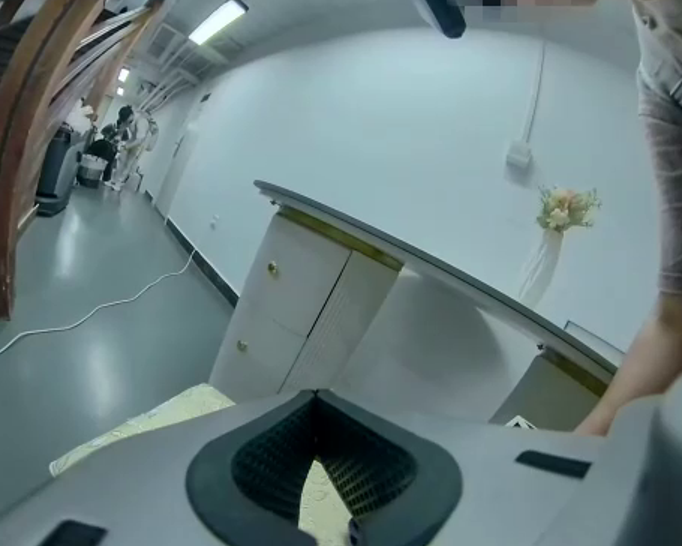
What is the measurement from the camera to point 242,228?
1.429 metres

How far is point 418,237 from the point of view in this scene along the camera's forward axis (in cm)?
88.2

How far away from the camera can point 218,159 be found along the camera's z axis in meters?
1.761

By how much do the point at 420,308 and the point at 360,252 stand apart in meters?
0.399

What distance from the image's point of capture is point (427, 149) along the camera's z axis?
90.8cm

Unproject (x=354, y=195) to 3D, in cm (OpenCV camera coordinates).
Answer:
(6.7, -36.5, 104.7)

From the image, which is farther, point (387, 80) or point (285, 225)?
point (387, 80)

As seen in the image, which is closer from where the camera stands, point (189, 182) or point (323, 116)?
point (323, 116)

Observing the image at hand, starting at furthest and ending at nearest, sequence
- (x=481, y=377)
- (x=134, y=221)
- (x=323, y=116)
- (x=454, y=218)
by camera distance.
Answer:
(x=134, y=221), (x=323, y=116), (x=454, y=218), (x=481, y=377)

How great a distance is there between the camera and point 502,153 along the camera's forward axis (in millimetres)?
762

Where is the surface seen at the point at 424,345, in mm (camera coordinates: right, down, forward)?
(288, 244, 734)

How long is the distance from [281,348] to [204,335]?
2.303ft

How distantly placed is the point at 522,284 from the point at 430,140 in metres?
0.692

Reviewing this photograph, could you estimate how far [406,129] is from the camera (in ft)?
3.165

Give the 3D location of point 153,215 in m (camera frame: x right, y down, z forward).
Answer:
(-2.273, -0.746, 2.195)

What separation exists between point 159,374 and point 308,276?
683 mm

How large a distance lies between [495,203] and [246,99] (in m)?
2.198

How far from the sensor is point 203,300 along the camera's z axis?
1232mm

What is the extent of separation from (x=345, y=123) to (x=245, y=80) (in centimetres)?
172.0

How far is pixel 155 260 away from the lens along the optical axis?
1312 millimetres

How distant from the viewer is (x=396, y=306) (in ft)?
2.611

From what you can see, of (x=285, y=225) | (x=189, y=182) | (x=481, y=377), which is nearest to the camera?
(x=285, y=225)

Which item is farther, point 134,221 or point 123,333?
point 134,221
